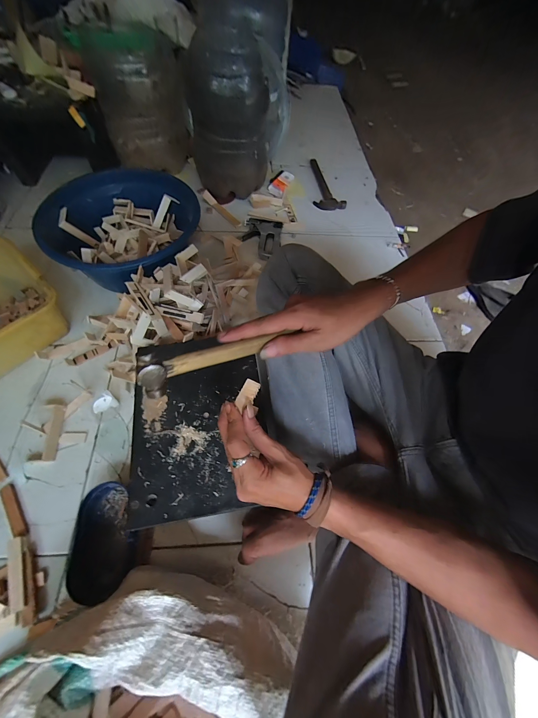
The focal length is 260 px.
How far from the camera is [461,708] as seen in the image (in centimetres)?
21.6

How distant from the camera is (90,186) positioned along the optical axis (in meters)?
0.651

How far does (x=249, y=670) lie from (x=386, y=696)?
164 mm

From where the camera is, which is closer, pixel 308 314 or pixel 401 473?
pixel 308 314

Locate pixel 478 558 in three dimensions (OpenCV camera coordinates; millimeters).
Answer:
(208, 198, 262)

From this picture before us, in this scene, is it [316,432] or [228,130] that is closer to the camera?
[316,432]

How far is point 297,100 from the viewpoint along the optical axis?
1205 millimetres

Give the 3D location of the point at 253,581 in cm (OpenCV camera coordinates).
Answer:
(-2.6, 36.4, 43.3)

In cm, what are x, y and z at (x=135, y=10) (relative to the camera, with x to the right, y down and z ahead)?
(-37.9, -98.7, 75.1)

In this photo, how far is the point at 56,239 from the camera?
597 mm

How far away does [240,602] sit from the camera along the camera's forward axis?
0.369 metres

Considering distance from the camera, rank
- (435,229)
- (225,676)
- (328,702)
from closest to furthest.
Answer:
(328,702), (225,676), (435,229)

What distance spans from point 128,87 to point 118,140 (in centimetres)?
17.4

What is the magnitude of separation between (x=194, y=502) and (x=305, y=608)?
0.263 m

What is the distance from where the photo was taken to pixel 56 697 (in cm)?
30.3

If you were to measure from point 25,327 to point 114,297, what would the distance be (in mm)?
192

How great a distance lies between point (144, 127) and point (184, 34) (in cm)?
33.5

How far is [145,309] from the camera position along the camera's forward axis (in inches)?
18.06

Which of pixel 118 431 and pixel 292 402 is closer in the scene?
pixel 292 402

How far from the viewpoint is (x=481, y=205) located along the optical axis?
1336mm

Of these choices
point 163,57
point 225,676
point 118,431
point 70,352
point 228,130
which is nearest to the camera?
point 225,676

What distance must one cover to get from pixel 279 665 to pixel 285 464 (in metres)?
0.235

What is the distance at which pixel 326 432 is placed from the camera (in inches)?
16.64
